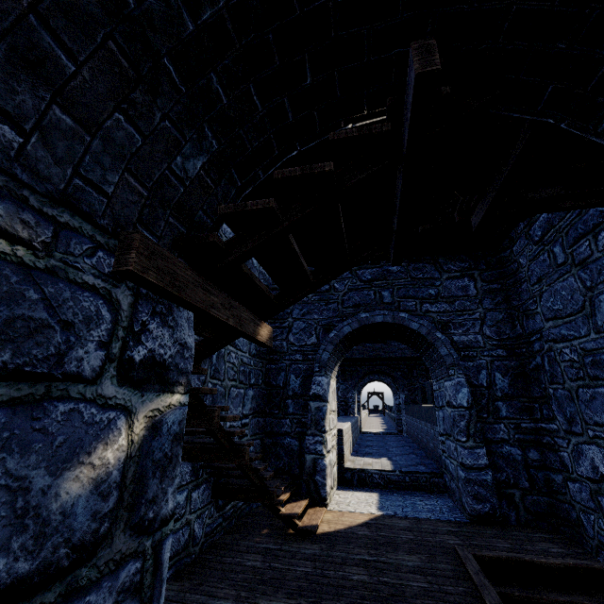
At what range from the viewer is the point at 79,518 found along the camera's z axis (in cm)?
114

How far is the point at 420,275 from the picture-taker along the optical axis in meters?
7.74

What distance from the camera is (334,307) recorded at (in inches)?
314

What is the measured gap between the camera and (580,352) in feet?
15.9

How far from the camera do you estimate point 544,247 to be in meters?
5.68

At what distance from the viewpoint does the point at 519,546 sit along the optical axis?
4.89 m

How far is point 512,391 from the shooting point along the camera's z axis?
6.50 m

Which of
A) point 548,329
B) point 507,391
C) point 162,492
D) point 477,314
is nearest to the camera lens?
point 162,492

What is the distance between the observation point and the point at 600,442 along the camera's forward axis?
179 inches

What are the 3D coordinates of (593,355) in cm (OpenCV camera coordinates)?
(442, 81, 459)

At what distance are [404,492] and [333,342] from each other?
440 cm

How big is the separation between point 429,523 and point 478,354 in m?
3.61

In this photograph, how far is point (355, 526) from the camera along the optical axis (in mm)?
5684

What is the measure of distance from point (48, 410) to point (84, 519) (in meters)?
0.47

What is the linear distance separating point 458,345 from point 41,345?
24.8 feet

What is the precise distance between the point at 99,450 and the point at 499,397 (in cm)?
749

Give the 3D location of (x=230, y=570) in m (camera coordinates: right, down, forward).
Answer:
(-0.98, 3.68, 4.14)

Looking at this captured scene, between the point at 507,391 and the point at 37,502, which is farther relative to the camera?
the point at 507,391

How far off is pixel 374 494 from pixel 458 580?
12.8ft

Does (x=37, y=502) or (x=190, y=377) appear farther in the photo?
(x=190, y=377)

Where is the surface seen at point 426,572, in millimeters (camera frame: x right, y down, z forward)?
(1705, 3714, 4148)

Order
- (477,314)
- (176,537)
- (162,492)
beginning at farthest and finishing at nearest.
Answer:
1. (477,314)
2. (176,537)
3. (162,492)
